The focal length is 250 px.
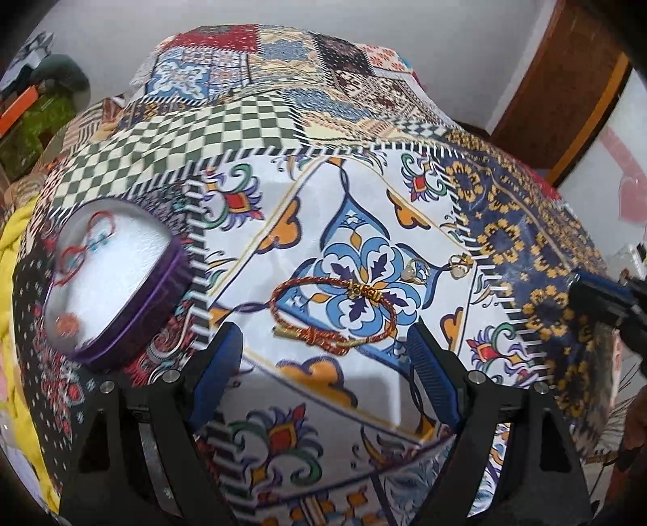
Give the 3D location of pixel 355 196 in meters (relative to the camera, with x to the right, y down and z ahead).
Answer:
(0.020, -0.043, 0.159)

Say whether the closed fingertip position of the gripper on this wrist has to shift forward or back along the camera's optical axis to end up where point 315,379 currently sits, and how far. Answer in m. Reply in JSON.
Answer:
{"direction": "back", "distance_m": 0.020}

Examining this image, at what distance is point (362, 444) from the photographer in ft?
0.310

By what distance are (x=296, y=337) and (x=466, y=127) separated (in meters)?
2.298

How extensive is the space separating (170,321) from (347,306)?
0.329ft

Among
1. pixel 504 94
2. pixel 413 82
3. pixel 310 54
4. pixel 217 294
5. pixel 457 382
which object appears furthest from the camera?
pixel 504 94

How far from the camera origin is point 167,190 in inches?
5.69

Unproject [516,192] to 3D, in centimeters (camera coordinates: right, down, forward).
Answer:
(17.8, -6.3, 17.3)

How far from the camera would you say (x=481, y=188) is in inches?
7.55

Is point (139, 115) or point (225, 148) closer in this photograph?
point (225, 148)

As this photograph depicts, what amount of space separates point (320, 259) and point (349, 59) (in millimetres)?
611

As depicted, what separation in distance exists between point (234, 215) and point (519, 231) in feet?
0.715

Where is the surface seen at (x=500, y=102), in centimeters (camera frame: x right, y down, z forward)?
(148.6, -133.8, 137.8)

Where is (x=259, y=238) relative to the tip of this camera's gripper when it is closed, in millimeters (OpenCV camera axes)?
(-39, -48, 15)

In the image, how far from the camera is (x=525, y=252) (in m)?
0.151

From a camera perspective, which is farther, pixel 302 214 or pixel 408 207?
pixel 408 207

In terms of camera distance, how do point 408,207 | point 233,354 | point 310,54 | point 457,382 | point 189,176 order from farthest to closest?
point 310,54 > point 408,207 > point 189,176 > point 233,354 > point 457,382

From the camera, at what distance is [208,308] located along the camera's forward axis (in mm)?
120

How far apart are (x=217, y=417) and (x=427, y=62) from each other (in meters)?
1.855

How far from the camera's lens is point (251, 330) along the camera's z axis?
11.8 centimetres

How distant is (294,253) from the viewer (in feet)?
0.477

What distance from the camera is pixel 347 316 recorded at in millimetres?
134

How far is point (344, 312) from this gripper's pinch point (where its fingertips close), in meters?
0.013

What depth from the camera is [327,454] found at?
0.091 metres

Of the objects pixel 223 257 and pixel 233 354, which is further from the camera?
pixel 223 257

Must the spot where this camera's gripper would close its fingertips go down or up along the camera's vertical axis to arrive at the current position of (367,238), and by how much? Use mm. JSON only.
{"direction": "up", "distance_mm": 49}

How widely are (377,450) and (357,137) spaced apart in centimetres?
22.0
